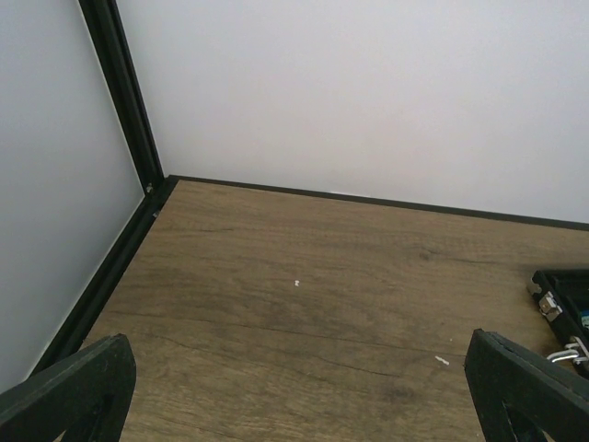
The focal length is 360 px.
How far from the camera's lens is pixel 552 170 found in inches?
19.98

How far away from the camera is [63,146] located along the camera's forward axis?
0.42 meters

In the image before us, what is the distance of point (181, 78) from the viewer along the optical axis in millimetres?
490

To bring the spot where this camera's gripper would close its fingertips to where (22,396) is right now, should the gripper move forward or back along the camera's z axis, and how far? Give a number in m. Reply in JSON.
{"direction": "back", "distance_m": 0.033}

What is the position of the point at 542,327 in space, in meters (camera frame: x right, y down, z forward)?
(0.285, 0.120, 0.415)

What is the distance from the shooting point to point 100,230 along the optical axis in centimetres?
50.5

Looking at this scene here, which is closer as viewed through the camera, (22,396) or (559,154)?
(22,396)

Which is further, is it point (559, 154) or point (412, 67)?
point (559, 154)

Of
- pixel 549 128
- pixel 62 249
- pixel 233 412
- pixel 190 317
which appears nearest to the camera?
pixel 233 412

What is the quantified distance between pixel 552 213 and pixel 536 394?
1.994 ft

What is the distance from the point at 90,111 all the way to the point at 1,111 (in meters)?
0.13

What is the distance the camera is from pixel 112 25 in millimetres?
436

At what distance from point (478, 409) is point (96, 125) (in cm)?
52.1

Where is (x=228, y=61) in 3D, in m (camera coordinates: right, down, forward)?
(-0.090, -0.210, 0.464)

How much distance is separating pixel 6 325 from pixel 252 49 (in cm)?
41.2

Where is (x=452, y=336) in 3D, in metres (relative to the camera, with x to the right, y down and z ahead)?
(0.173, 0.126, 0.402)

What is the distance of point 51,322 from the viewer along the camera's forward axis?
428mm

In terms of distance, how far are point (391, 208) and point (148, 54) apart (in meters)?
0.40

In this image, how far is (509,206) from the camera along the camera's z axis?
563mm

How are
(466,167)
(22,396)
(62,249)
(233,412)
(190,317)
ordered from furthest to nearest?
(466,167) > (62,249) > (190,317) > (233,412) > (22,396)

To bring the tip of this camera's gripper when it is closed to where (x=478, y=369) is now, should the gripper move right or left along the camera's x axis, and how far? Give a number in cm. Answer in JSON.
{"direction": "right", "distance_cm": 4.5}

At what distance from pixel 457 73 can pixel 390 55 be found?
8.5 centimetres

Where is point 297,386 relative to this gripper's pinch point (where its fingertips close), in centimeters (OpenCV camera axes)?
(-0.1, 12.7, 26.3)

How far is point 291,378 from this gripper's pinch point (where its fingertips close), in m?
0.29

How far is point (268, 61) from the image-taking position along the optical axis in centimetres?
45.6

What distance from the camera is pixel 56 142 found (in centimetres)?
40.7
